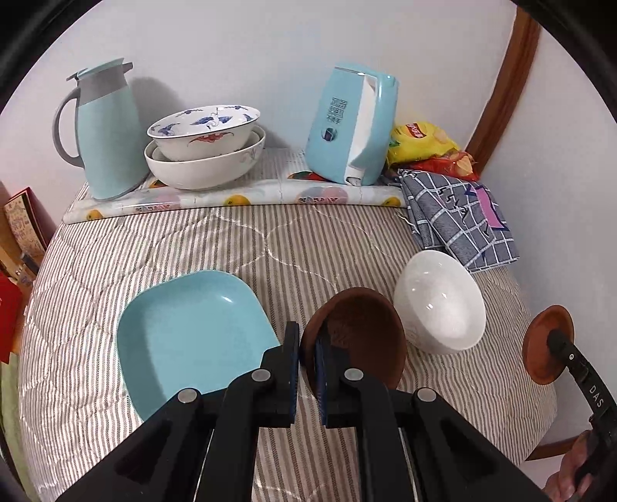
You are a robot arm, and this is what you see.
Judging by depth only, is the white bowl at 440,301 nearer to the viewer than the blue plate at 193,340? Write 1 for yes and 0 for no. 0
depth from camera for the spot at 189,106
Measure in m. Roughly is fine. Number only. 0.33
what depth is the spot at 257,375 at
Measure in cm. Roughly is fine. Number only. 8
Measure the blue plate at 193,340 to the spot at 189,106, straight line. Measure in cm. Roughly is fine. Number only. 41
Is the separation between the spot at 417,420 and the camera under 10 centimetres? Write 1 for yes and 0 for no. 1
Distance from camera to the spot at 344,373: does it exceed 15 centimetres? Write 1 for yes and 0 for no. 0
